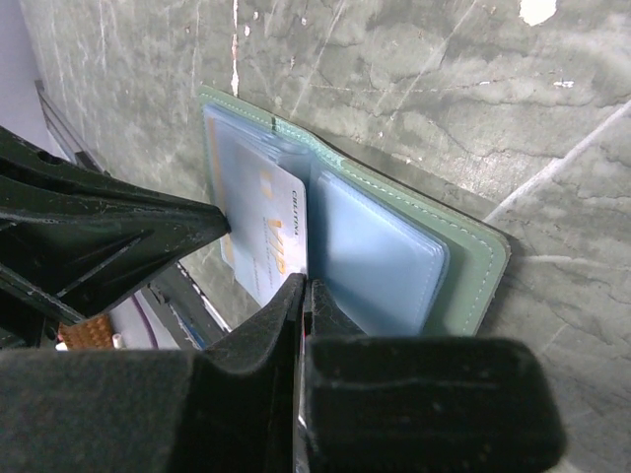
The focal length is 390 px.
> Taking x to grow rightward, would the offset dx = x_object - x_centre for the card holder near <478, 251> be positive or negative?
positive
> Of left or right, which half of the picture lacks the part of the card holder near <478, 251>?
left
